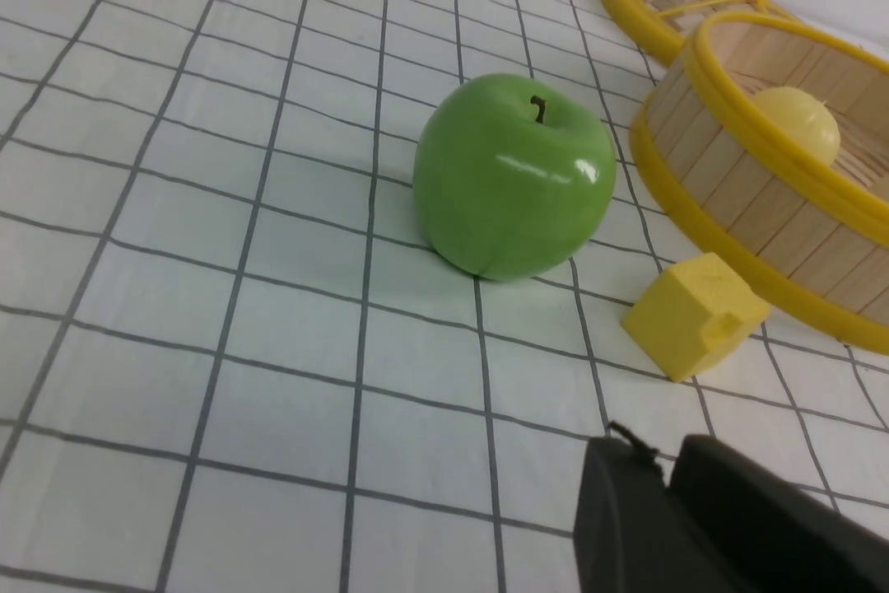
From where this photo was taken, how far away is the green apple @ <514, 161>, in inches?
10.4 in

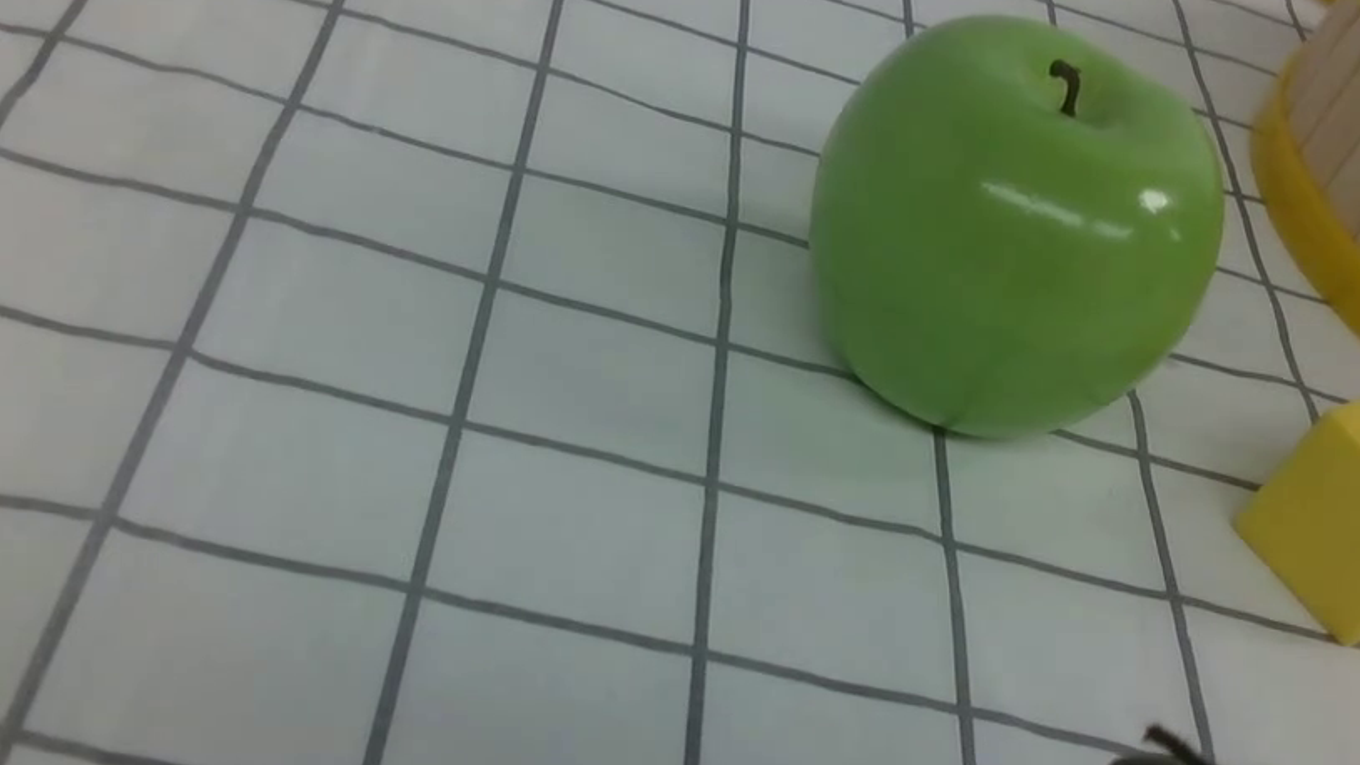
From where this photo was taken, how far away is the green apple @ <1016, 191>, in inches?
10.4 in

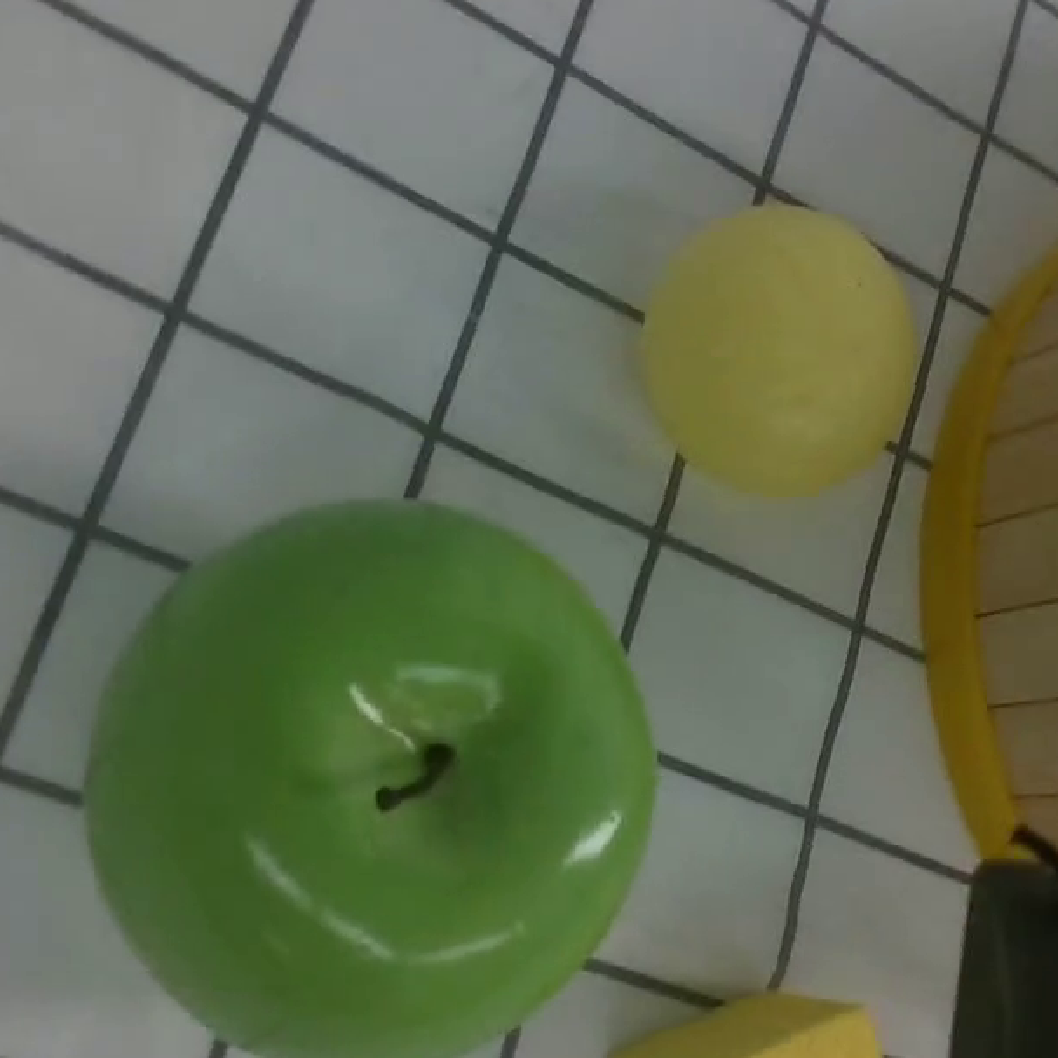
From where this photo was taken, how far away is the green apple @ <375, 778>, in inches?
7.8 in

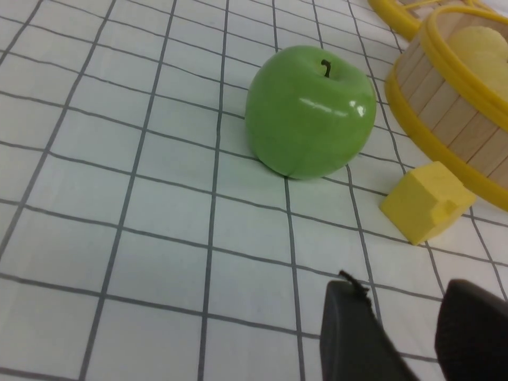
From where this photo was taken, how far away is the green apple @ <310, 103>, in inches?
10.4 in

